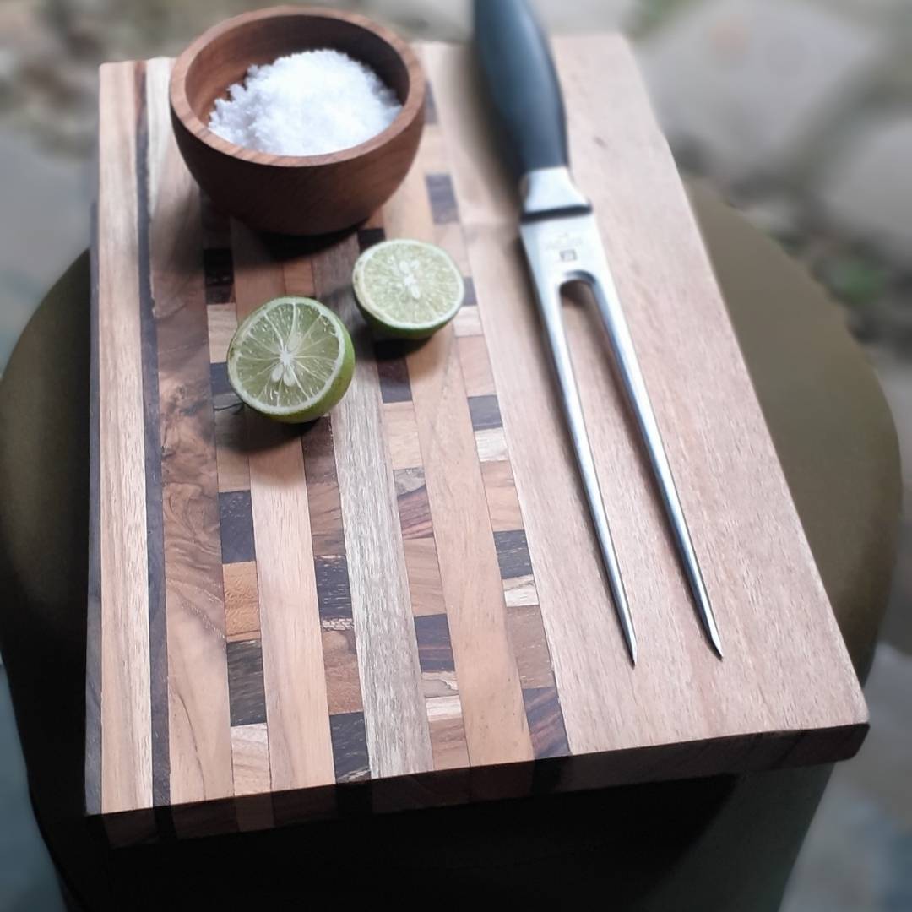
Camera distance of the small wooden bowl at pixel (x=295, y=176)?
~26.9 in
the depth at the lime half at pixel (x=291, y=360)?
~26.2 in
For the small wooden bowl at pixel (x=295, y=176), is its width over 9 in?
no
Looking at the picture, what's the actual width of the lime half at pixel (x=291, y=360)?
~1.9 in
Measure the width of the wooden cutting board at pixel (x=425, y=506) from the image.
~11.2 in
